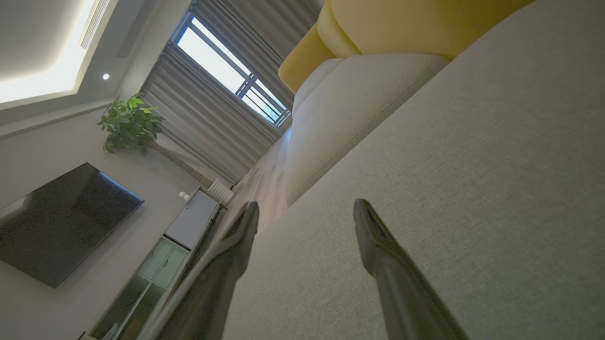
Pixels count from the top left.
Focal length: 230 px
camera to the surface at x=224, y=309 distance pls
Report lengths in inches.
2.6
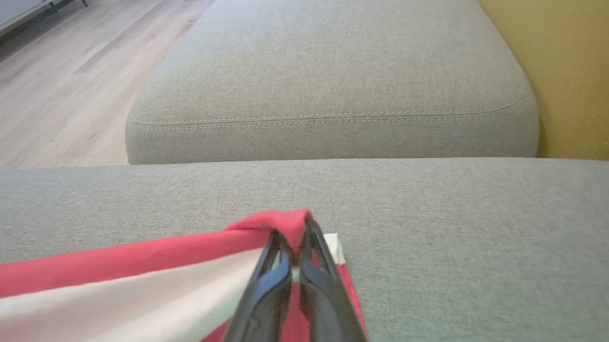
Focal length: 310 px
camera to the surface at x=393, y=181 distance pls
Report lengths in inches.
9.5
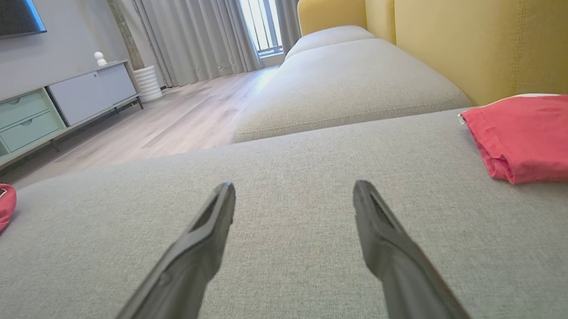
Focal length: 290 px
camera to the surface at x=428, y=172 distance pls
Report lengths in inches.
11.5
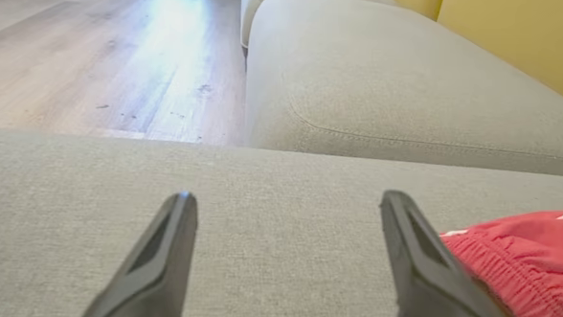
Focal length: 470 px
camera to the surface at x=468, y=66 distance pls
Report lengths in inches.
33.5
